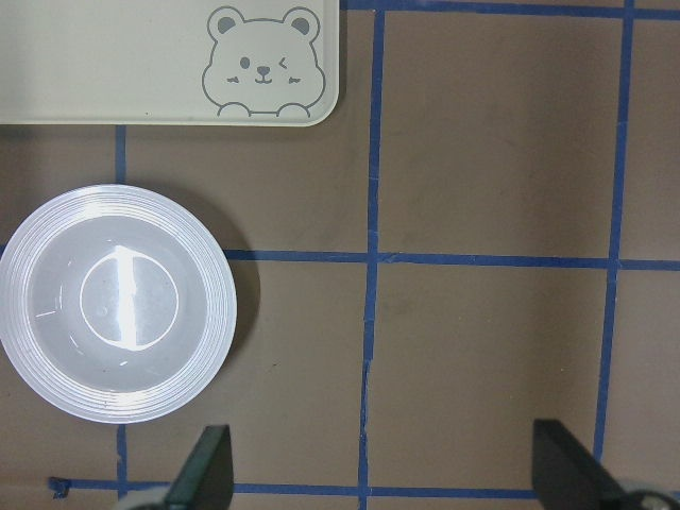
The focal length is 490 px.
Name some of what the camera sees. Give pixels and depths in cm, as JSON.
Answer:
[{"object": "tray", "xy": [128, 65], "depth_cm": 46.6}, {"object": "plate", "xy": [116, 302], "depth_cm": 48.4}]

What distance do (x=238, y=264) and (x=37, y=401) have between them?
0.817ft

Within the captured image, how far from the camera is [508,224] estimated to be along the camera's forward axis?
487 mm

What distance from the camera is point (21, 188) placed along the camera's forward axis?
1.571 feet

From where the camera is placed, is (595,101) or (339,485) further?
(339,485)

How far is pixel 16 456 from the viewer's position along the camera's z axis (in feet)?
1.650

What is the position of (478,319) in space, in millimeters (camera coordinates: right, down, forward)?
(137, 64, 495)

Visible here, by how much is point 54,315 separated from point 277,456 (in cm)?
25.9

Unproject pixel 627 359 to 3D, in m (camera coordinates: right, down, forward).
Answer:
(0.289, 0.106, 0.500)

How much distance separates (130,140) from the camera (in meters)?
0.475

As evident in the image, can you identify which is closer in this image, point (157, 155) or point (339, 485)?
point (157, 155)

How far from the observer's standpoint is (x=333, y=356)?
1.630 feet

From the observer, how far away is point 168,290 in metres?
0.484

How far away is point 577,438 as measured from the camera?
0.507m

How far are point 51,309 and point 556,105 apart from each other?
0.523m

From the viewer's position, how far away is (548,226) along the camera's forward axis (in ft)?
1.600

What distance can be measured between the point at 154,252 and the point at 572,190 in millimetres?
410
